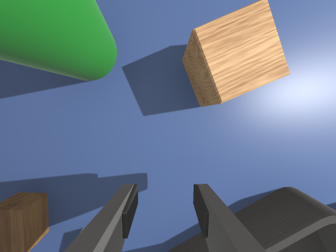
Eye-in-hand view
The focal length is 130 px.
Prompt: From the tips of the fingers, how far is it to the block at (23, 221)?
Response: It measures 0.115 m.

